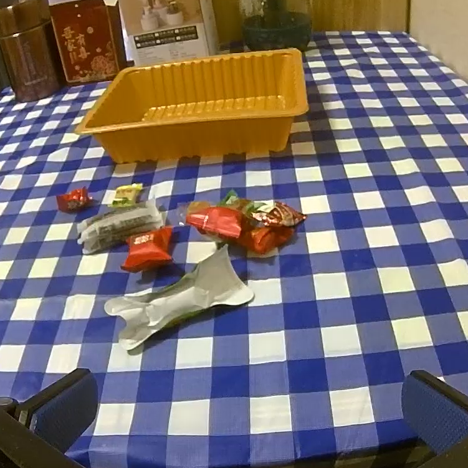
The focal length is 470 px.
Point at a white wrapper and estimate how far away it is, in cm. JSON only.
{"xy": [211, 284], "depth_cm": 37.8}
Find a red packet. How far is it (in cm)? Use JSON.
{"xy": [149, 248], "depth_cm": 40.4}
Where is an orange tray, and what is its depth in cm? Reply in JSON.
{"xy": [207, 124], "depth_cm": 50.9}
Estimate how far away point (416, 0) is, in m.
0.781
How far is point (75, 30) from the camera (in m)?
0.722
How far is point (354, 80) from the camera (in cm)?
68.1
